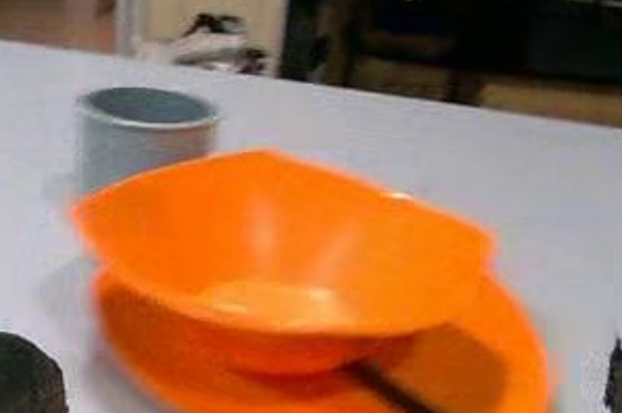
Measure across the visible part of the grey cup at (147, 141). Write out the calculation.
Physical size: about 7.2 cm
Edges: (80, 141), (213, 141)
Size in pixels = 213 - 80 = 133 px
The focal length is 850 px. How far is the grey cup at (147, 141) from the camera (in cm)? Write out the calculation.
Depth = focal length * physical size / size in pixels = 850 * 7.2 / 133 = 46.0 cm
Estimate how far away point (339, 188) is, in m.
0.435
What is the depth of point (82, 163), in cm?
46.1
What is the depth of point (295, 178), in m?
0.441
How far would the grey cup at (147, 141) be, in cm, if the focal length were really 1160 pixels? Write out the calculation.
Depth = focal length * physical size / size in pixels = 1160 * 7.2 / 133 = 62.8 cm
